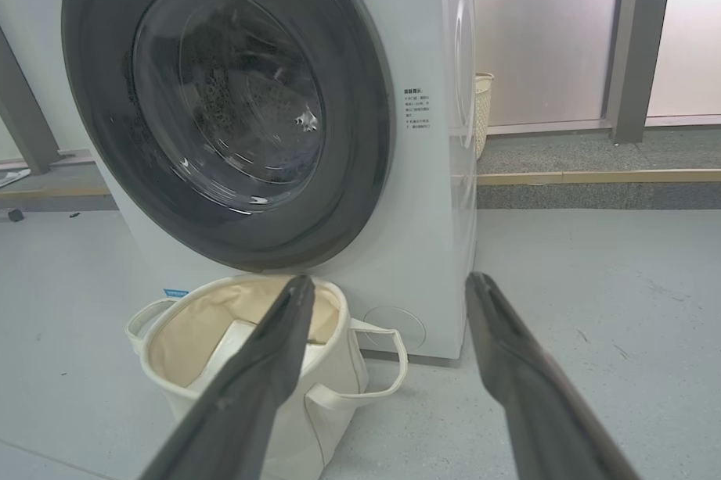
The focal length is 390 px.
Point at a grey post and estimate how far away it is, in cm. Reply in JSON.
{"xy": [629, 45], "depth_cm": 107.3}
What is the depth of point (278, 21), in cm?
44.7
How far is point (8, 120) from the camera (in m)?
1.810
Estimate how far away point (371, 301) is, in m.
0.645
